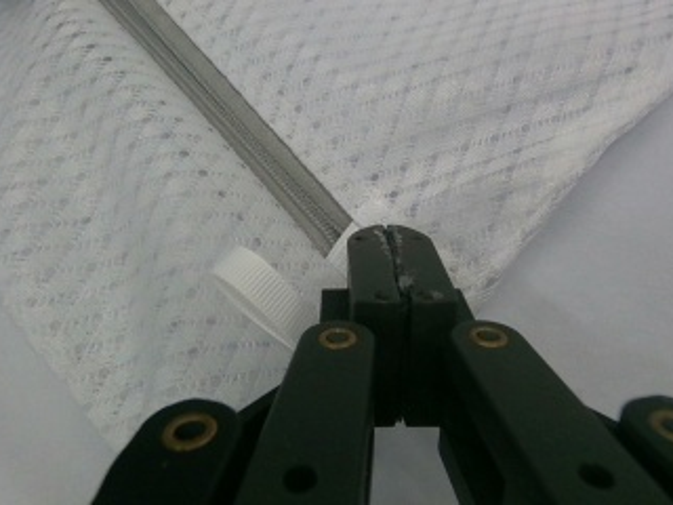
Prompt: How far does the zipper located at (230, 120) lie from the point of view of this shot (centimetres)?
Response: Somewhere near 13.0 centimetres.

